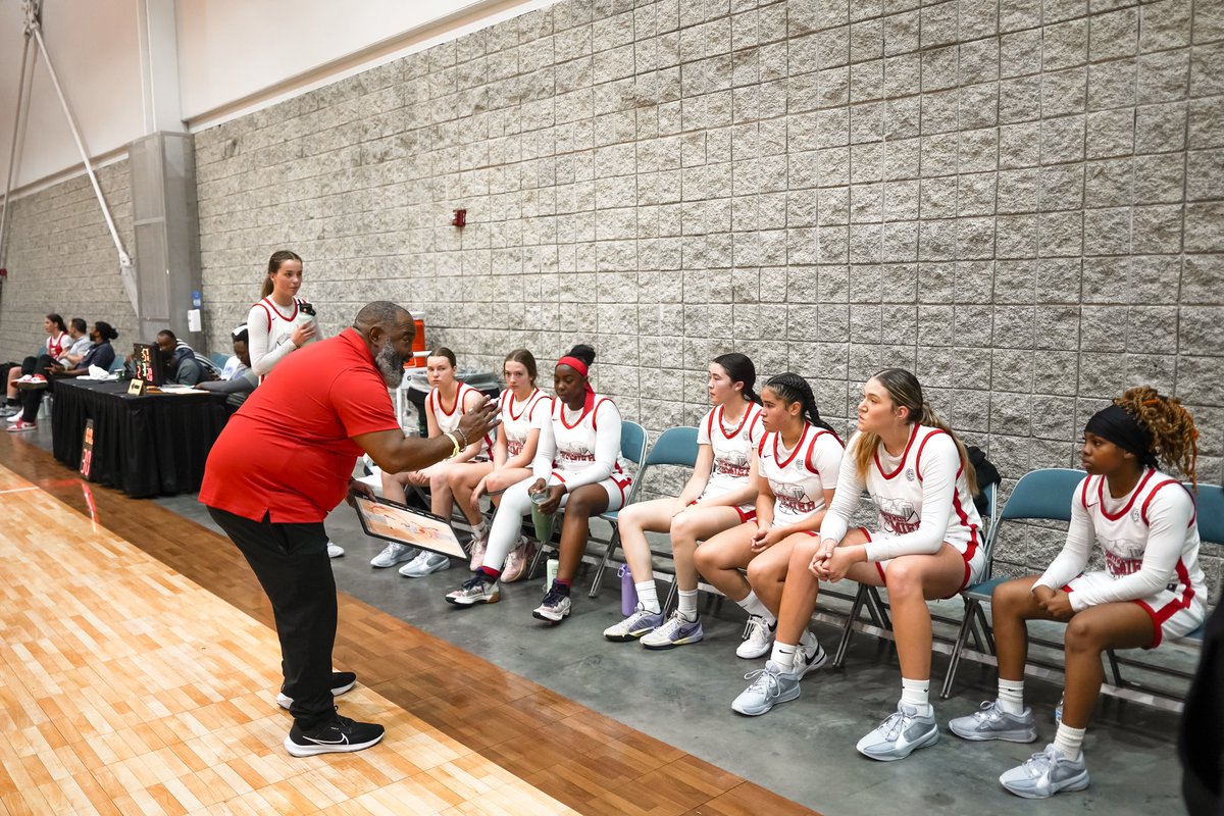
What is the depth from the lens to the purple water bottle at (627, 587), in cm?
449.2
